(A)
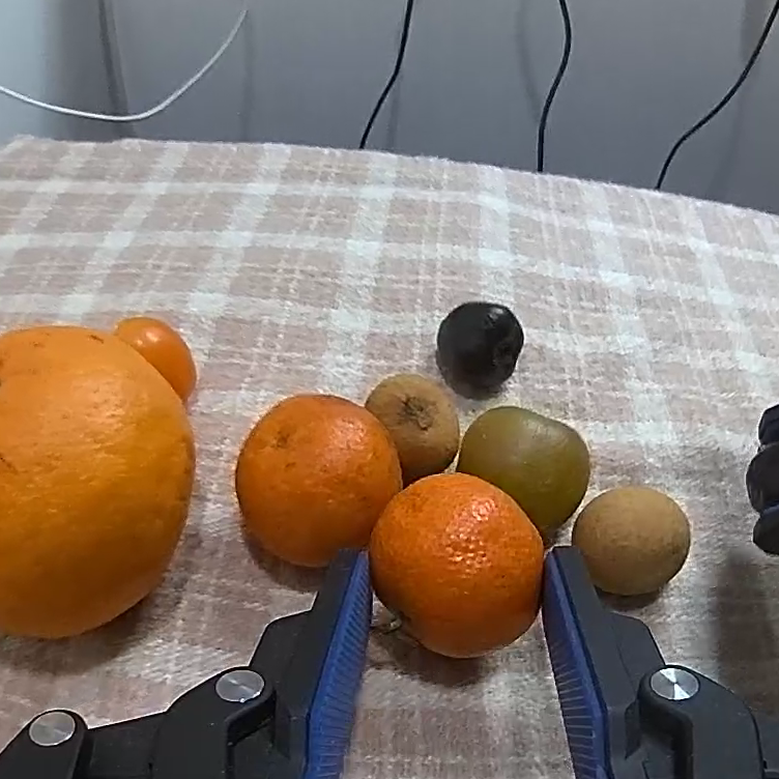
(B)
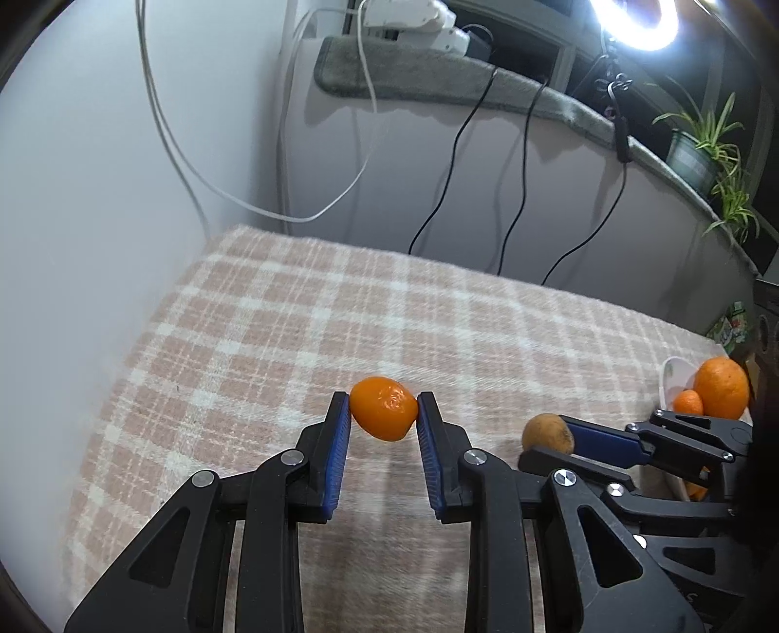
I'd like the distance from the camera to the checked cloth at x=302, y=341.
17.9 cm
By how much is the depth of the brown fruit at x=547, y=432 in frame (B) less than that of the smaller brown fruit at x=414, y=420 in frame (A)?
3.9 cm
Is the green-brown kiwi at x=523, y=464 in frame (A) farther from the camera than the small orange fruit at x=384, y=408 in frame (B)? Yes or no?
yes
